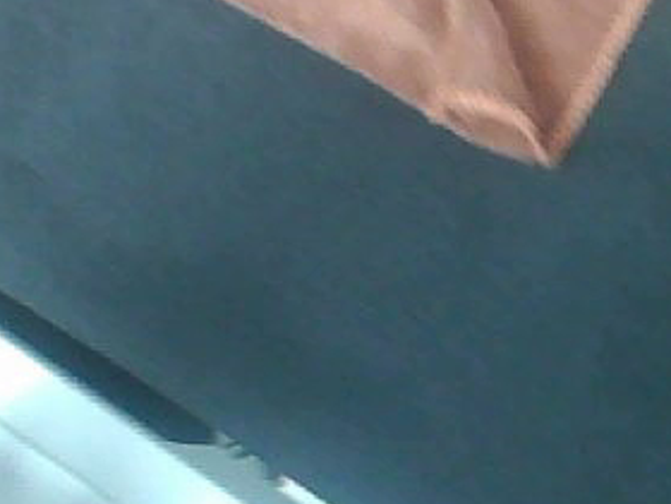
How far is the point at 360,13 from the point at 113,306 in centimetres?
12.9

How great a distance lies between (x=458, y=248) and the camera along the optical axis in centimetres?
37.4

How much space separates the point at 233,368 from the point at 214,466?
37mm

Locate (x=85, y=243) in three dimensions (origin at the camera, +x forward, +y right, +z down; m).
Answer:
(0.406, -0.084, -0.003)

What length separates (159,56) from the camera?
0.394 metres

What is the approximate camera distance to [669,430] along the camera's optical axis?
1.181 feet

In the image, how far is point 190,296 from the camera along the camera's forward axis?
0.400 meters

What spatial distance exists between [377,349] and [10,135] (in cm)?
14.5

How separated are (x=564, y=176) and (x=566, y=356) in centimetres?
5.4

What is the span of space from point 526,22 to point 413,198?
65 mm

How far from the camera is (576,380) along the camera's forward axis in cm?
36.8

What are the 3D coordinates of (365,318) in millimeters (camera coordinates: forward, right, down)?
(386, 10, 21)

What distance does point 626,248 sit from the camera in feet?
1.178

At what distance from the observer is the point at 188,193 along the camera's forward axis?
0.398 meters

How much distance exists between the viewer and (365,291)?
0.385m

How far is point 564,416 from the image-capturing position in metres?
0.369

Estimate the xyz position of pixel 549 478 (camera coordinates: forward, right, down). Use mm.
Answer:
(372, 65, 67)

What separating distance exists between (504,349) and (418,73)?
0.089 meters
